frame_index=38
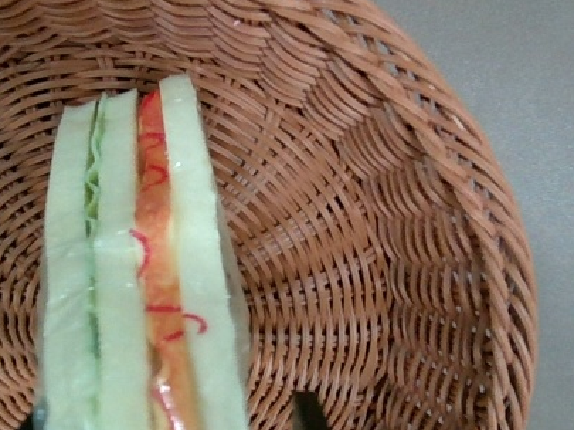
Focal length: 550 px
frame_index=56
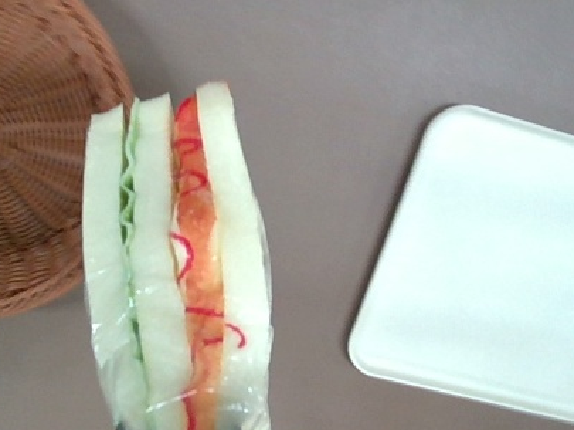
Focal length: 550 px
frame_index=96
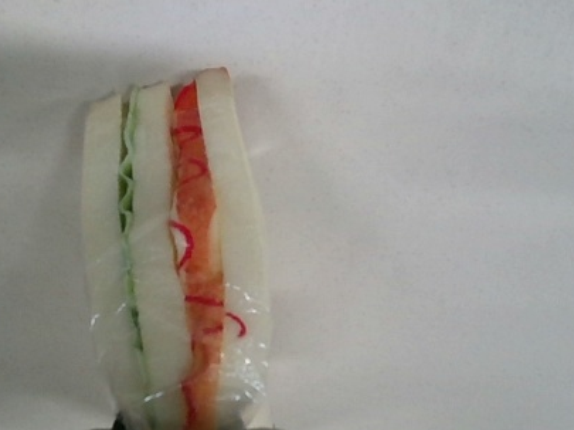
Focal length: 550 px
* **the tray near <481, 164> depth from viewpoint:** 22 cm
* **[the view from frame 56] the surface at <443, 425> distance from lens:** 57 cm
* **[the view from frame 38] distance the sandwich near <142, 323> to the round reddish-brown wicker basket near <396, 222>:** 11 cm
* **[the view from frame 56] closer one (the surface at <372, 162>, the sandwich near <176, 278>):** the sandwich near <176, 278>
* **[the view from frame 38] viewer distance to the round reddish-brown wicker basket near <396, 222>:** 21 cm
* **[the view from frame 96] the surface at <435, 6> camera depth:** 20 cm
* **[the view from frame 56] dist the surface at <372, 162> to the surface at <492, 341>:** 22 cm
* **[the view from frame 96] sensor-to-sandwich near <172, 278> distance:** 13 cm
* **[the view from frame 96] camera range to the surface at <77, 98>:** 19 cm
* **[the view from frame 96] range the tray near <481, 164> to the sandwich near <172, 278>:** 14 cm
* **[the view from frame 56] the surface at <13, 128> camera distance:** 43 cm
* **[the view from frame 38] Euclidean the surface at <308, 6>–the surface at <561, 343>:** 19 cm
